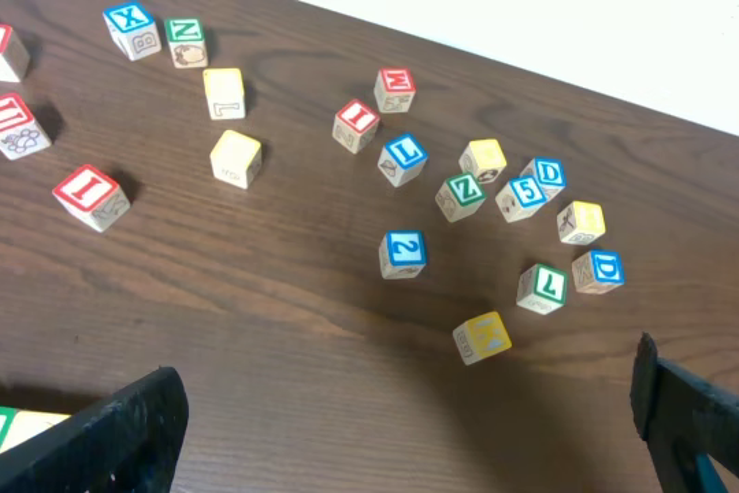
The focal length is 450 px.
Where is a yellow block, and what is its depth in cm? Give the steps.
Location: (223, 81)
Endpoints: (205, 84), (242, 84)
Size in pixels = 242 - 205 = 37 px
True size ≈ 3.0 cm
Distance = focal length · true size / size in pixels = 450 · 3.0 / 37 = 36.5 cm
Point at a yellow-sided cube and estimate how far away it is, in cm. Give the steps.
Location: (482, 340)
Endpoints: (457, 347), (504, 328)
Size in pixels = √((504 - 457)² + (347 - 328)²) = 51 px
True size ≈ 4.0 cm
Distance = focal length · true size / size in pixels = 450 · 4.0 / 51 = 35.3 cm
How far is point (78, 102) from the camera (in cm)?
36.8
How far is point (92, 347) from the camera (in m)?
0.297
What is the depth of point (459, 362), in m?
0.359
